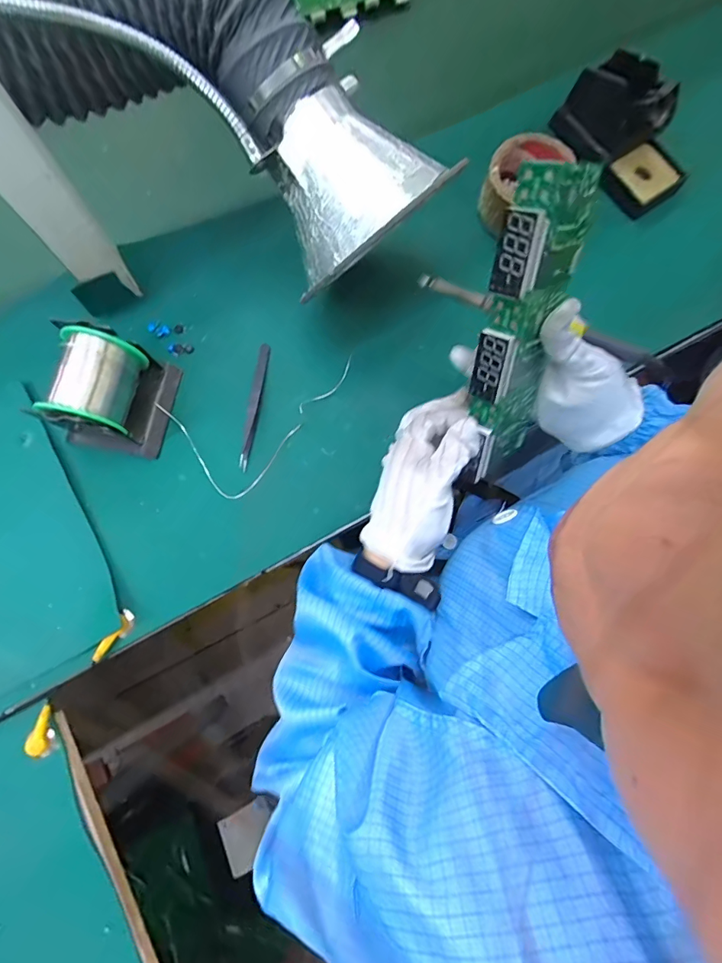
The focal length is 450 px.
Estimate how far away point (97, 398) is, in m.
0.364
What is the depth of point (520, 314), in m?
0.301
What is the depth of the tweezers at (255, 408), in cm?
44.0
